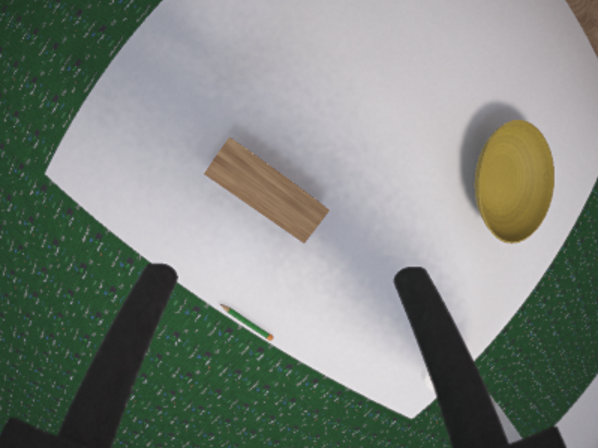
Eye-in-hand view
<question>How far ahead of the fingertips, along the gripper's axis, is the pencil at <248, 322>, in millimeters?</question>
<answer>About 191 millimeters along the axis.</answer>
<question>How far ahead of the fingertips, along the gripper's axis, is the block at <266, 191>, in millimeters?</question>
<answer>About 202 millimeters along the axis.</answer>
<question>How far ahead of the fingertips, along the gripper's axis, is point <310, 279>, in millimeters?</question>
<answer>About 222 millimeters along the axis.</answer>
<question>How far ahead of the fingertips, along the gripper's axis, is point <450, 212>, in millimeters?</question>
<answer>About 264 millimeters along the axis.</answer>
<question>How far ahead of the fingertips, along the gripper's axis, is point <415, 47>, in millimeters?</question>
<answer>About 311 millimeters along the axis.</answer>
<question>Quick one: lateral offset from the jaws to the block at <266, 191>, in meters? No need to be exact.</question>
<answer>I'd say 0.02 meters left.</answer>
